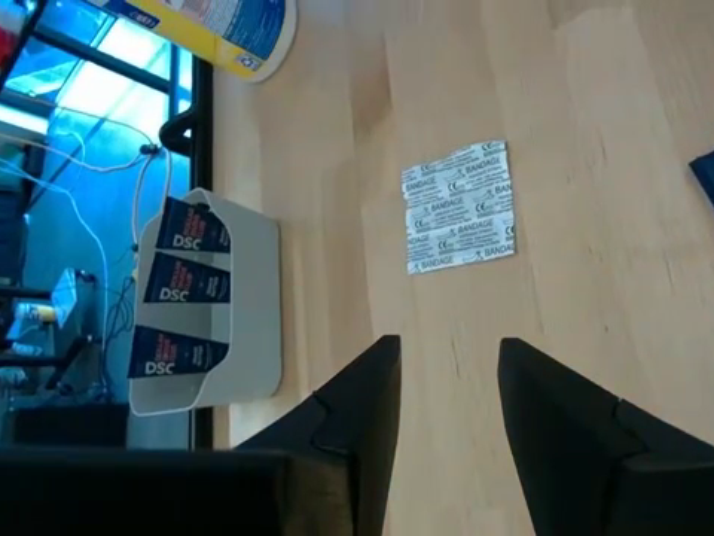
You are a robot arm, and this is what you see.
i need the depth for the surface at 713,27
240 mm
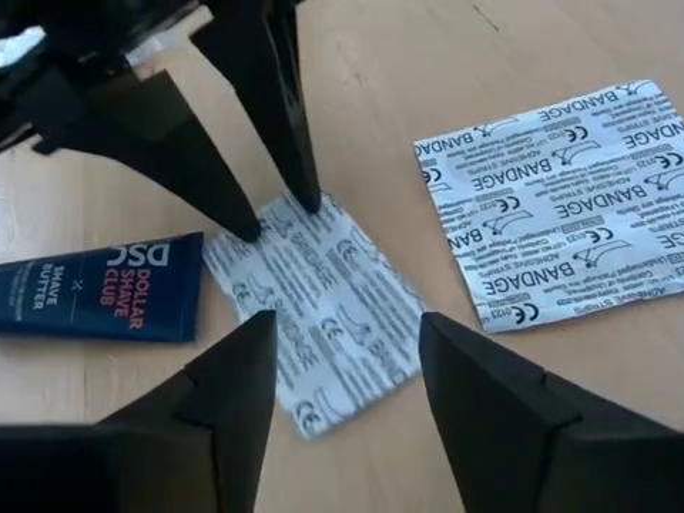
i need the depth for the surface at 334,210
181 mm
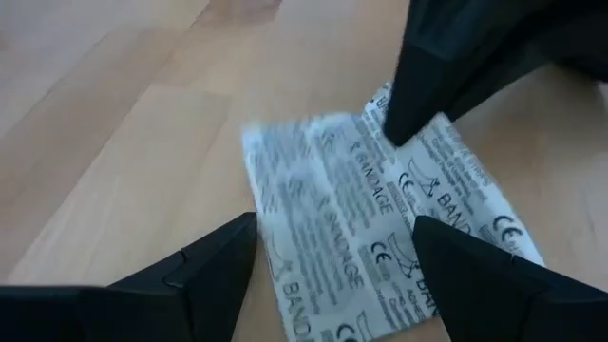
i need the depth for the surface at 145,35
150 mm
